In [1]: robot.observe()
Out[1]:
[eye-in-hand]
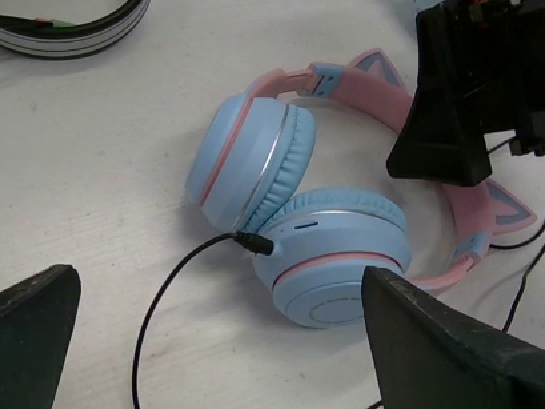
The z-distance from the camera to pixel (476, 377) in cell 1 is 0.082 metres.
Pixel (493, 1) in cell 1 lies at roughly 0.283 metres from the camera.
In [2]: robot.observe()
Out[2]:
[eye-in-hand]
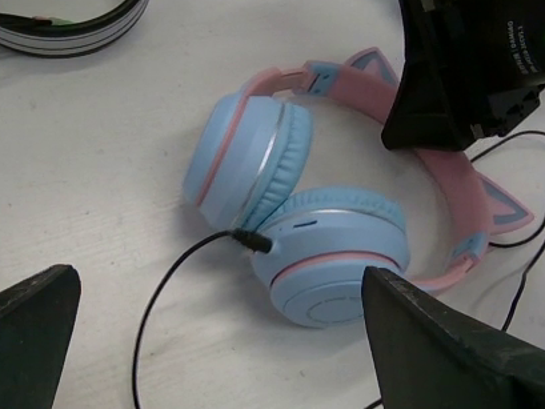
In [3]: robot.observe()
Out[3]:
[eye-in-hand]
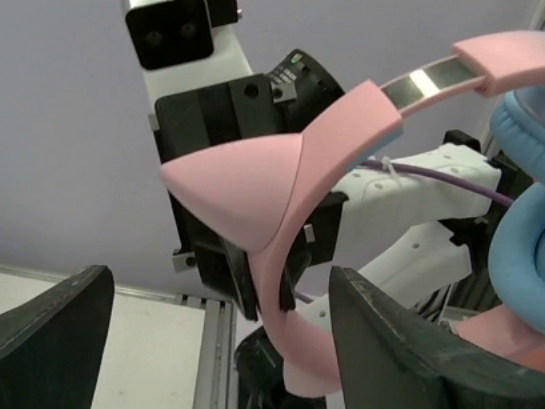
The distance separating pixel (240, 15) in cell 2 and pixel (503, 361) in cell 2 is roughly 0.383 metres.
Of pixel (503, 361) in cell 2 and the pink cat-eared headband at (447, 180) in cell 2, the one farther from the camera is the pink cat-eared headband at (447, 180) in cell 2.
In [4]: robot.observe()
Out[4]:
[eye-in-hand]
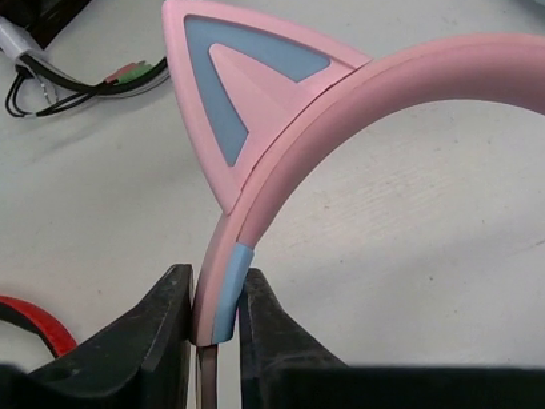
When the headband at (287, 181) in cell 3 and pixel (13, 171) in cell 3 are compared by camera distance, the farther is pixel (13, 171) in cell 3.
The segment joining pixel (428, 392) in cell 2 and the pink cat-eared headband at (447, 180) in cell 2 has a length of 0.299 metres.
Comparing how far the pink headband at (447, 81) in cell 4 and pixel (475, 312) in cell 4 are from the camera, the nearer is the pink headband at (447, 81) in cell 4.
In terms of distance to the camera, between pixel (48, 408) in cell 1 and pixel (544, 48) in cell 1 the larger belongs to pixel (544, 48) in cell 1.
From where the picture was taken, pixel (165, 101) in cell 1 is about 0.356 metres away.
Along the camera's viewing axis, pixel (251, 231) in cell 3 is 0.186 metres out.
